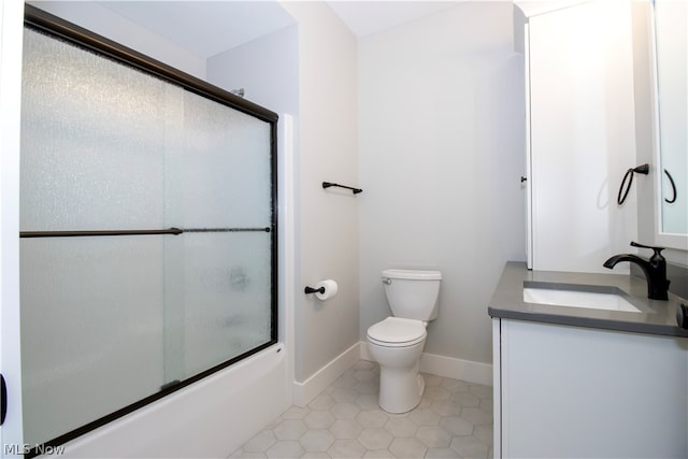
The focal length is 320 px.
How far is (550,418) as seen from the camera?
878mm

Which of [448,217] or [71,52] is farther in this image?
[448,217]

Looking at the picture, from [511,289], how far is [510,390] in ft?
1.25

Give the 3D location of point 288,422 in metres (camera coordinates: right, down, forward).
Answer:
(-0.30, 1.04, 1.72)

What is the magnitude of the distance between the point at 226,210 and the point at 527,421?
150cm

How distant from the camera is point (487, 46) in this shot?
2119 mm

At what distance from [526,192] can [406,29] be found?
151cm

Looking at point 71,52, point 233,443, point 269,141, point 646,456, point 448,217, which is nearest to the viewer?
point 646,456

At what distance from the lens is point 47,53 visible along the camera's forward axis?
1020 mm

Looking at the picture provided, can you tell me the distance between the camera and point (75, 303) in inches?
43.3

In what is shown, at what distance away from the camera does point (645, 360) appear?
79cm

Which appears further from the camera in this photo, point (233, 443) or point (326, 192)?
point (326, 192)

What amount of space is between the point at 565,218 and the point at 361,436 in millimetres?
1488

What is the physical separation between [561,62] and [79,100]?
2091 millimetres

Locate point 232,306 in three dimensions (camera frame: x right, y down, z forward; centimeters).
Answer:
(-58, 40, 167)

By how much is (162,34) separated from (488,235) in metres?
2.53

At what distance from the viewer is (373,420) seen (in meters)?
1.72

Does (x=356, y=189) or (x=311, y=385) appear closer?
(x=311, y=385)

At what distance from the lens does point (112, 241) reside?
119cm

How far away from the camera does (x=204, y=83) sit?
148 centimetres

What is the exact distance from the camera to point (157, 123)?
4.40 ft

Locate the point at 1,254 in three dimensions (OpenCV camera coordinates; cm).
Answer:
(-52, 4, 49)

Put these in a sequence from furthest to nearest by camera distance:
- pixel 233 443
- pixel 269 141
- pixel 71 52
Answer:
pixel 269 141 > pixel 233 443 > pixel 71 52
